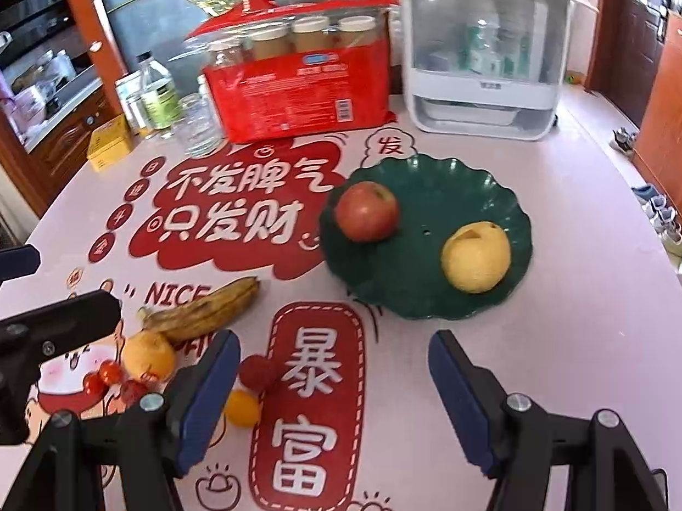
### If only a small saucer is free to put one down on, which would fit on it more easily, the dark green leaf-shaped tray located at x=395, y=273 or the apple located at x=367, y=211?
the apple

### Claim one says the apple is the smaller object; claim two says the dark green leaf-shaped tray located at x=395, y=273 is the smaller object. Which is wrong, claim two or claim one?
claim two

